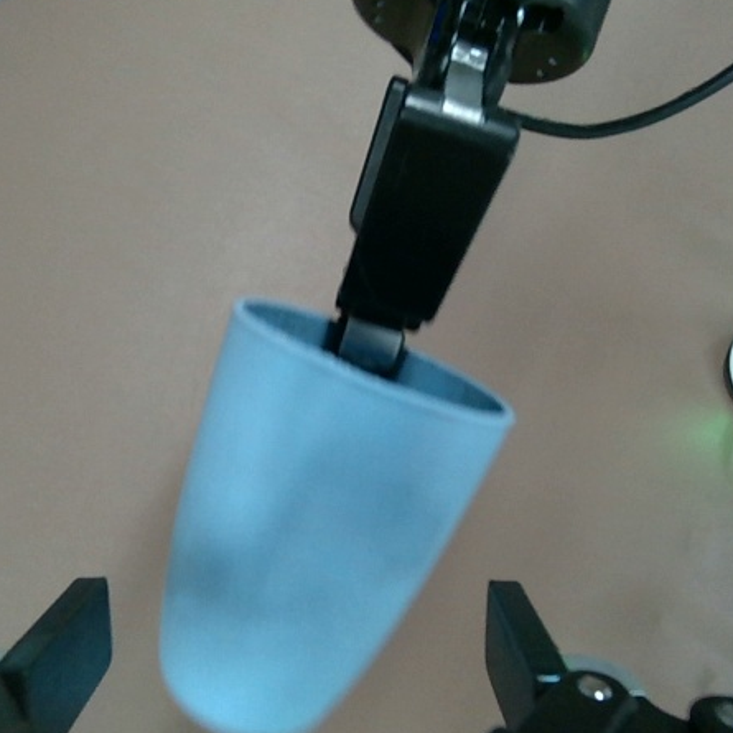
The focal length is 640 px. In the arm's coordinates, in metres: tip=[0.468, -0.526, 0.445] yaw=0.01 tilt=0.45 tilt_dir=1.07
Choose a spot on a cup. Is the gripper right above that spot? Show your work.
Cup: pixel (318, 554)
Spot straight below the gripper: (256, 603)
Error right in the image ≈ 0.021 m
Error up in the image ≈ 0.019 m
Image right, in the arm's axes = (cos(yaw), sin(yaw)) = (cos(0.01), sin(0.01)) = (1.000, 0.010)
Image up, in the arm's axes = (-sin(yaw), cos(yaw)) = (-0.010, 1.000)
Move = error right × image right + error up × image up = 0.021 × (1.000, 0.010) + 0.019 × (-0.010, 1.000) = (0.021, 0.019) m
Target = tip + move = (0.468, -0.526) + (0.021, 0.019) = (0.489, -0.507) m
Length of the move = √(0.021² + 0.019²) = 0.028 m
Lined up (within 0.02 m)? 0.028 ≥ 0.02, so no
